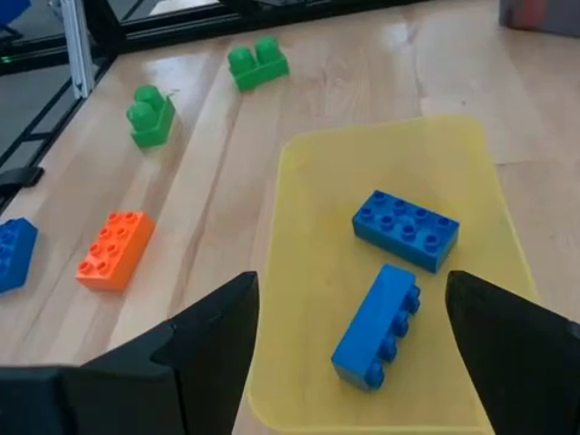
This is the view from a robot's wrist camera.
Should the camera swing right or left to bring the yellow bin at pixel (417, 158) toward the centre of the view?
Right.
If a robot asked for the item further left, in the camera's view, chose wrongly, which did it take, the orange brick at pixel (106, 267) or the blue block at pixel (366, 349)?
The blue block.
For someone standing behind the camera and facing the same way, is the orange brick at pixel (106, 267) to their right or left of the blue block at pixel (366, 349)?
Left.
In a y-up frame laid over the photo, is the y component of the offset vector from the blue block at pixel (366, 349) toward the orange brick at pixel (106, 267) positive or negative?
Positive.
Scanning upward from the bottom edge of the image, which of the orange brick at pixel (106, 267) or the green block at pixel (256, 70) do you hit last?
The green block.
